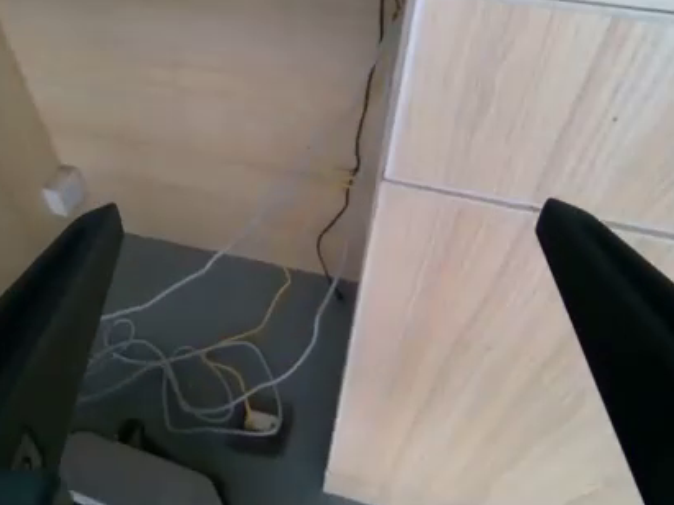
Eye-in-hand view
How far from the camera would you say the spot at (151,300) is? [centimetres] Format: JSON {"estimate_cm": 121.4}
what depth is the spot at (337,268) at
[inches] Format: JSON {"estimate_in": 49.2}
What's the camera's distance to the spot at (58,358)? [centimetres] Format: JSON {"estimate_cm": 8.4}
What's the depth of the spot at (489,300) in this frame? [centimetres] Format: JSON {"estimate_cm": 47.1}
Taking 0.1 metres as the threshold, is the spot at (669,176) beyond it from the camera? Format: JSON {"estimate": true}
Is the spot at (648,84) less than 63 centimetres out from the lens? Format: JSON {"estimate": true}
